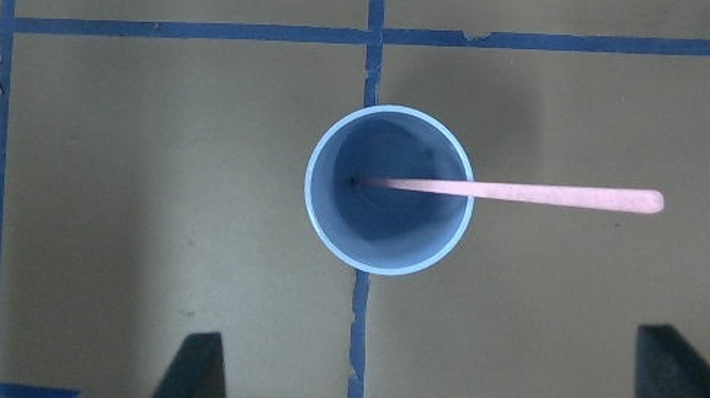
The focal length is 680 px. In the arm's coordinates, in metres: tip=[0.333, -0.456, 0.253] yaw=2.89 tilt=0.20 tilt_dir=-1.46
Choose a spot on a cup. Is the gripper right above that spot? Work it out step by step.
Cup: at (380, 230)
Going straight down, the gripper lands at: (427, 244)
Gap right in the picture ≈ -0.027 m
Gap up in the picture ≈ -0.001 m
Picture right, in the arm's axes = (cos(yaw), sin(yaw)) = (cos(2.89), sin(2.89)) = (-0.969, 0.249)
Picture up, in the arm's axes = (-sin(yaw), cos(yaw)) = (-0.249, -0.969)
Move = gap right · picture right + gap up · picture up = -0.027 · (-0.969, 0.249) + (-0.001) · (-0.249, -0.969) = (0.026, -0.006) m
Target = tip + move = (0.333, -0.456) + (0.026, -0.006) = (0.359, -0.462) m
Length of the move = √(0.026² + (-0.006)²) = 0.027 m
Lined up (within 0.02 m)? 0.027 ≥ 0.02, so no
